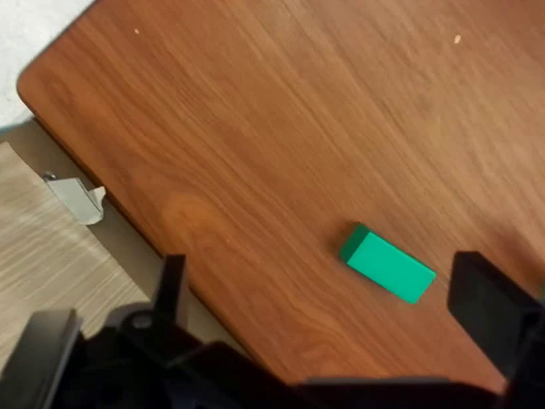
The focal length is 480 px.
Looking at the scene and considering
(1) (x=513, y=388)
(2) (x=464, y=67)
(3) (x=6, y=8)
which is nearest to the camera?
(1) (x=513, y=388)

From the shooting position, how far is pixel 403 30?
14.38 inches

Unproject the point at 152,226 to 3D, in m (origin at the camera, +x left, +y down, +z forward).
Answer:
(0.098, 0.018, 0.388)

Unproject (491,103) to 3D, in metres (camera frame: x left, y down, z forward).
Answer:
(-0.163, -0.075, 0.377)

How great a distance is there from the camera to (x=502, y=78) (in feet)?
1.226

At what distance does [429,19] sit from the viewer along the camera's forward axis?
1.195ft

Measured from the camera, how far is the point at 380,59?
369 millimetres

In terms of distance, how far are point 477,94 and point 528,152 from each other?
0.060m

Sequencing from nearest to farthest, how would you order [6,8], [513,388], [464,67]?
[513,388] → [464,67] → [6,8]

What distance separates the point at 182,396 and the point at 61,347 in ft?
0.092

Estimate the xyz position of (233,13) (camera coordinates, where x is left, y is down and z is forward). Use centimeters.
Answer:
(2.9, -14.1, 36.2)

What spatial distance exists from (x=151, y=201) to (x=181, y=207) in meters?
0.025

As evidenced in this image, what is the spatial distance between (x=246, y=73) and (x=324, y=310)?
201 millimetres

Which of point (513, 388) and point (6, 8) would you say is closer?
point (513, 388)

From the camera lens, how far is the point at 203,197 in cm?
38.5

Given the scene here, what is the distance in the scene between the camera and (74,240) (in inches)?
15.99

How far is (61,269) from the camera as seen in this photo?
0.392 metres

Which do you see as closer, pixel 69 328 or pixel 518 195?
pixel 69 328

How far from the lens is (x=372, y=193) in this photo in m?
0.387

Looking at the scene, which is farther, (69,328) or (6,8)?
(6,8)

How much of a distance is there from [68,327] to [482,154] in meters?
0.353

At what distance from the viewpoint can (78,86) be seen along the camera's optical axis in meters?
0.372

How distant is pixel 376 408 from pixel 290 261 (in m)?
0.305
